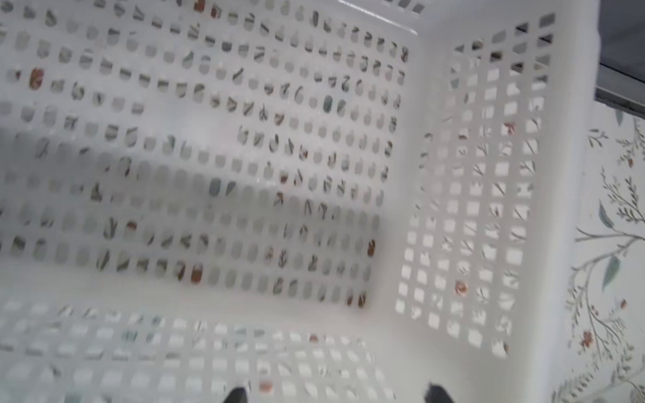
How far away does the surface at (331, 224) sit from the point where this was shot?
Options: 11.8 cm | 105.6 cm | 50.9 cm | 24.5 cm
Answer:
24.5 cm
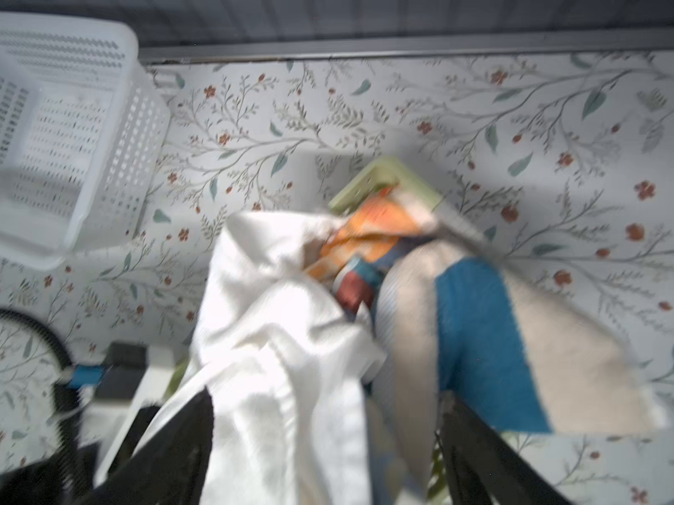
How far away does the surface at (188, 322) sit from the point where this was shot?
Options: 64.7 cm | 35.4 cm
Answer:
35.4 cm
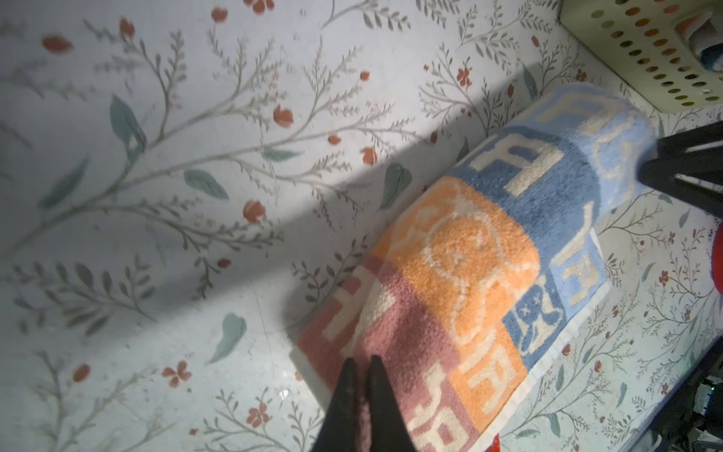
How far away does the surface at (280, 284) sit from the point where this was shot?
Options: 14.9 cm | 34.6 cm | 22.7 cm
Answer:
14.9 cm
